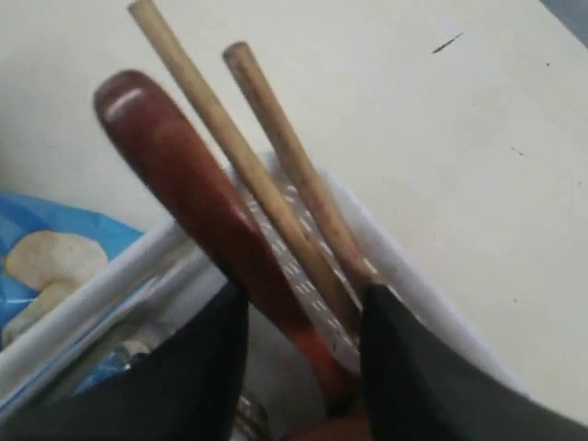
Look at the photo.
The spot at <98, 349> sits 125 mm from the camera.
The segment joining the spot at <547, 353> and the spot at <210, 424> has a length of 195 mm.
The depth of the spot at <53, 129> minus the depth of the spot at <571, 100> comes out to -71 mm.
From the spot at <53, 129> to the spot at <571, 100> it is 260 mm.
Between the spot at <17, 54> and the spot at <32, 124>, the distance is 30 mm.
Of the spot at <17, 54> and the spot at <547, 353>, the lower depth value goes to the spot at <17, 54>.
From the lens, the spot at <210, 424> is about 79 mm away.
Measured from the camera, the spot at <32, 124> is 180 mm away.
